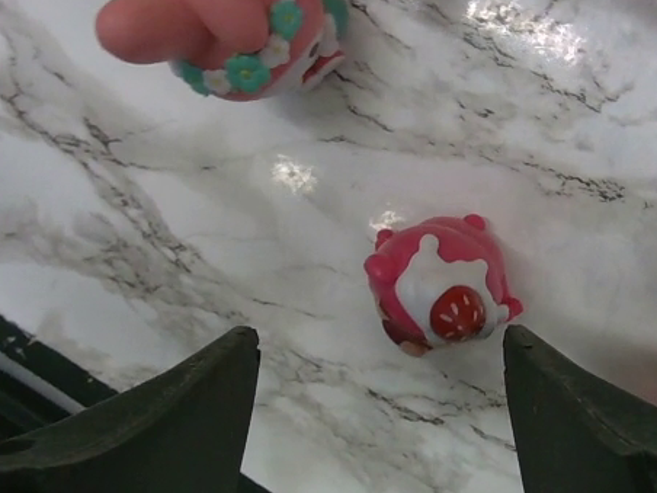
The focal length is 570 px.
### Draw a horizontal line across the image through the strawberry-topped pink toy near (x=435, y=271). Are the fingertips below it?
yes

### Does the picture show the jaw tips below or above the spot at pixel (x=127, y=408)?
above

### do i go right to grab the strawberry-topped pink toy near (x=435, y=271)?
yes

